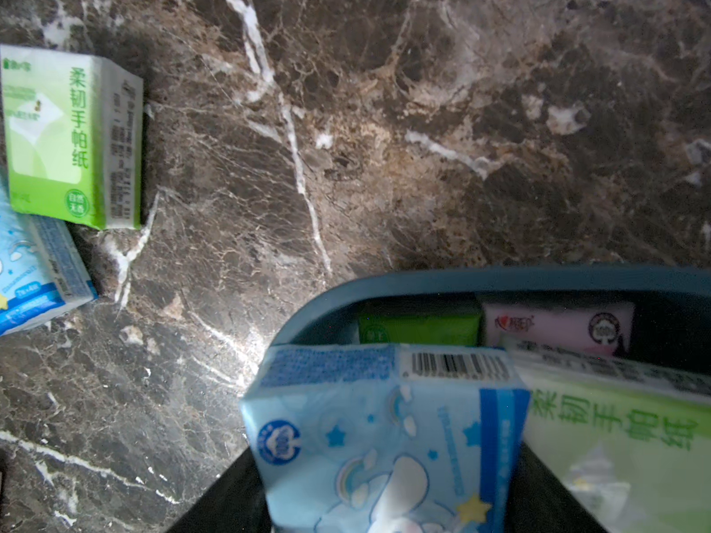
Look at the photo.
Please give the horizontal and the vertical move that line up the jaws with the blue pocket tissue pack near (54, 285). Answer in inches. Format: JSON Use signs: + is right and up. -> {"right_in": -7.0, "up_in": 0.4}
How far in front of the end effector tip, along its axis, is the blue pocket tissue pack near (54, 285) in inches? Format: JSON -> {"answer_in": 3.0}
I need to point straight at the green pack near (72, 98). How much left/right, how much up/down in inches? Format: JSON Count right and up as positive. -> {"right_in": -5.5, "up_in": 3.7}
